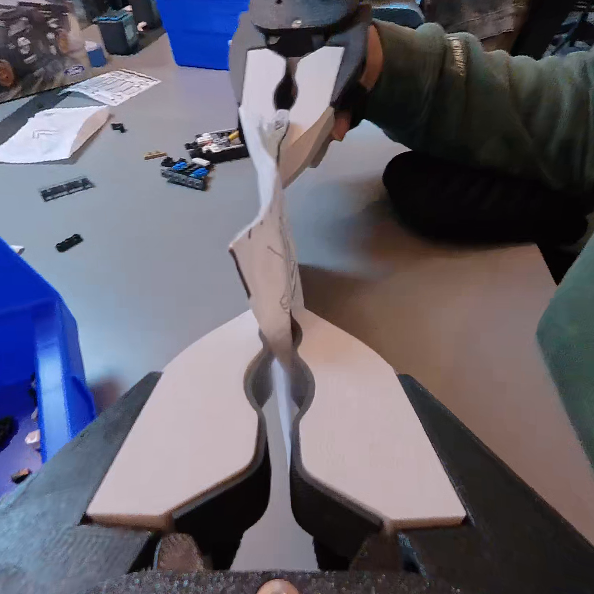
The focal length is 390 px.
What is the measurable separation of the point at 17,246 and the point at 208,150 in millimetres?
214

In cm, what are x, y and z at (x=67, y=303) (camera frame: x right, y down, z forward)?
(-17.2, 0.8, 28.6)

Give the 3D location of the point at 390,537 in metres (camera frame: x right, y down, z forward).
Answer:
(0.015, 0.038, 0.058)

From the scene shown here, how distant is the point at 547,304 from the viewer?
11.47 inches

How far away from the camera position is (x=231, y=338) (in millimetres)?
105

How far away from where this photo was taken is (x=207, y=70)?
67.6cm

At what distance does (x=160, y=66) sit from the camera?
28.50 inches

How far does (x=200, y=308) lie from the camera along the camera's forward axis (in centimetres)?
28.4

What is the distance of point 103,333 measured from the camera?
0.870 feet

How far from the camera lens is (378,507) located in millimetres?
62

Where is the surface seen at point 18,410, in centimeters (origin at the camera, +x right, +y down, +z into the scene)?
(-16.6, 7.0, 21.9)

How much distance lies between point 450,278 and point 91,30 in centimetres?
96.2

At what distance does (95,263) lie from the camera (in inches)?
12.57

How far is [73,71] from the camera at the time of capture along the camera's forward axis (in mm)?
613

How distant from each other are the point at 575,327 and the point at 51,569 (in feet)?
0.93

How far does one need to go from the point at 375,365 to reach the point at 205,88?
63.0 cm
